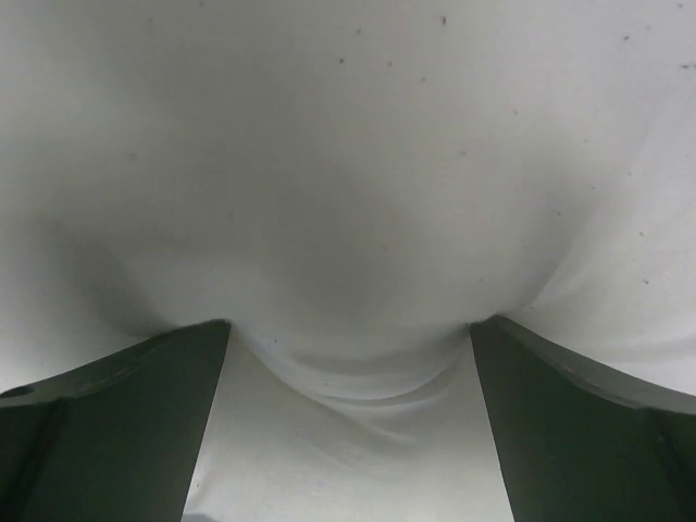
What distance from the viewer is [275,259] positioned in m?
0.118

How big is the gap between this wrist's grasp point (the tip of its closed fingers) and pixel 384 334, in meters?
0.025

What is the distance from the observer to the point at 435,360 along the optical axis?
13.7 centimetres

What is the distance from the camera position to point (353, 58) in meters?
0.094

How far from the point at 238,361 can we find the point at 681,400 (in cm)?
11.3

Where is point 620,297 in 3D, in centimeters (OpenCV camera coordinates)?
(8.2, 0.9, 12.4)

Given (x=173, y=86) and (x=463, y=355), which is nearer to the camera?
(x=173, y=86)

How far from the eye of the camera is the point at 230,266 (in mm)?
119

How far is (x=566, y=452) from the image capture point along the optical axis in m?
0.081

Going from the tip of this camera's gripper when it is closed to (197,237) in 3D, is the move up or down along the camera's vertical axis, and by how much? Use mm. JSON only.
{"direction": "up", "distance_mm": 26}

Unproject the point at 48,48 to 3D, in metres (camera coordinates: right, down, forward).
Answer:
(-0.065, -0.048, 0.091)

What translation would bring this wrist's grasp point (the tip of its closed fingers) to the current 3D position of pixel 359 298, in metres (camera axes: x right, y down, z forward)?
(0.005, -0.009, -0.027)

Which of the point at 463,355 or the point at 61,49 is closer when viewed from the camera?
the point at 61,49

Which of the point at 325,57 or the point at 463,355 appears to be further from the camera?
the point at 463,355

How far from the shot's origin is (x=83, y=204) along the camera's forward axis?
0.346 feet

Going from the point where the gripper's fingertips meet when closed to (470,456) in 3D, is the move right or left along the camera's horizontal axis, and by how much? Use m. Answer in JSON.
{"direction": "right", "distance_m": 0.046}

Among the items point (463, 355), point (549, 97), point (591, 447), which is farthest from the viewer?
point (463, 355)

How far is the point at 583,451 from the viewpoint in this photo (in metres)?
0.075

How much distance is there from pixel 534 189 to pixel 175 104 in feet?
0.308

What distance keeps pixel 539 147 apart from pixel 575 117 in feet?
0.034

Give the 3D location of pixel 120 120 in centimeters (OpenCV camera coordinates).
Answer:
(-5.3, -3.5, 9.8)

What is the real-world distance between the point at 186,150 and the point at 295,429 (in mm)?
97

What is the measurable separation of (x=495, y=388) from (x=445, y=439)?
0.126ft

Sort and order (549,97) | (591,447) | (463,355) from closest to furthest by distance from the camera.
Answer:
(591,447)
(549,97)
(463,355)

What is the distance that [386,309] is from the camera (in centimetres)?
12.4

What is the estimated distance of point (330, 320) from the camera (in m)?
0.125

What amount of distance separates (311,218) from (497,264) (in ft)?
0.183
